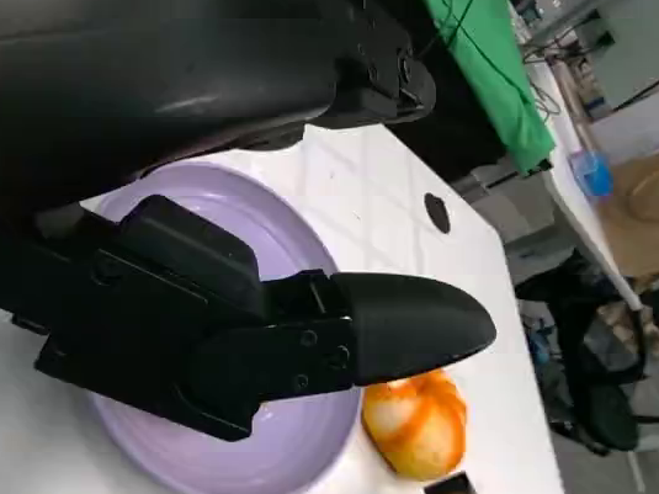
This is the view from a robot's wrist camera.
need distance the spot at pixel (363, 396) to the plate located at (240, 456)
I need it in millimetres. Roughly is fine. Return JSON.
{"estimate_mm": 113}
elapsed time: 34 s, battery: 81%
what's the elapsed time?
34 seconds
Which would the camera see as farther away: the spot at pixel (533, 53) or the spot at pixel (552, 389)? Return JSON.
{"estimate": "spot at pixel (552, 389)"}
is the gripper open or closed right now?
it looks open, with a gap between its black fingers.
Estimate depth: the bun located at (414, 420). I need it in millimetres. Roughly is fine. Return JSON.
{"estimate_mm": 341}
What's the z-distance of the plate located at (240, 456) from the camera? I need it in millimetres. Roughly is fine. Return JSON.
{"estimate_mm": 268}
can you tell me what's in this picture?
a black robot gripper is over a white table with a round purple plate and a yellow and orange rounded object on it, with a green cloth and some clutter in the background.
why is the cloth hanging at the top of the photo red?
it's not red, the cloth up there is green.
